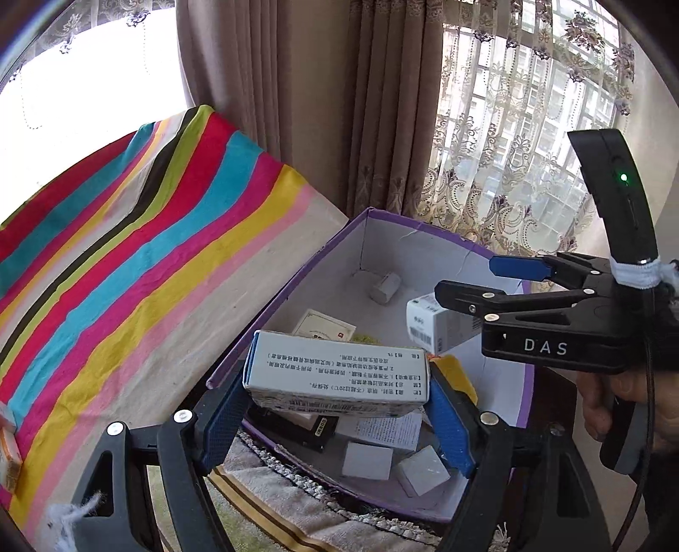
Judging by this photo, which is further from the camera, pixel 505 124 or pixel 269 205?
pixel 505 124

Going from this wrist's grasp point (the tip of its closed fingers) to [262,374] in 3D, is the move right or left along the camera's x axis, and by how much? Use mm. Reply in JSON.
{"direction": "left", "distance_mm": 27}

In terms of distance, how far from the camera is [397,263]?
0.384 m

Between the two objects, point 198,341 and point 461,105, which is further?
point 461,105

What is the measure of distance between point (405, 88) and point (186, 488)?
910mm

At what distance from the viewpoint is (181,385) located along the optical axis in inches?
6.91

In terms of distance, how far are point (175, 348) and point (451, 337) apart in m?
0.221

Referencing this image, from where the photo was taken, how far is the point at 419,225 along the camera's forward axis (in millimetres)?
330

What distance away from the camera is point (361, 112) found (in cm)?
75.3

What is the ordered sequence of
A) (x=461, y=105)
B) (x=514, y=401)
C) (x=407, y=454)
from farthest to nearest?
(x=461, y=105), (x=407, y=454), (x=514, y=401)

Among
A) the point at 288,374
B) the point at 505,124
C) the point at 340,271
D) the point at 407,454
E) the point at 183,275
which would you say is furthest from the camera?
the point at 505,124

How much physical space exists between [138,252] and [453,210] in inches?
41.37

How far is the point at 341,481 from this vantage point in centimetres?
21.1

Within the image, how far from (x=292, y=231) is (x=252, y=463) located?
257 mm

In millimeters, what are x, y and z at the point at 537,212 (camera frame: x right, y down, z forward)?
(760, -305, 735)

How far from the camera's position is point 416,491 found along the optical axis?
0.186m

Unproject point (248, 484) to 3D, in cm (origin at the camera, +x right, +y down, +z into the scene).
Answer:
(-5.2, 11.5, 12.1)

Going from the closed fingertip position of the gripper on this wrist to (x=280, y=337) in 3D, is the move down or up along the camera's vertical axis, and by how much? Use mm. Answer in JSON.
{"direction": "up", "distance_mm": 18}

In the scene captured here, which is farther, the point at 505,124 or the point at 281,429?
the point at 505,124

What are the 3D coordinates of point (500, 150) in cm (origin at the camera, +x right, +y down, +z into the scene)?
(57.2, -49.6, 66.9)

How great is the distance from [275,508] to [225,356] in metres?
0.119

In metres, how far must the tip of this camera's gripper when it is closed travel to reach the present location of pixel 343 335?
0.104

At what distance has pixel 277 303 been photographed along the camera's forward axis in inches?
9.23

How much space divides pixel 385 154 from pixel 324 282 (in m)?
0.707

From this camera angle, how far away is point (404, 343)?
0.333 m

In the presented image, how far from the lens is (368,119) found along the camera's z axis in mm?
745

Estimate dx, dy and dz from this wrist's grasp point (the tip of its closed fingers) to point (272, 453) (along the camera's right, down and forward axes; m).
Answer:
(-0.046, 0.084, 0.036)
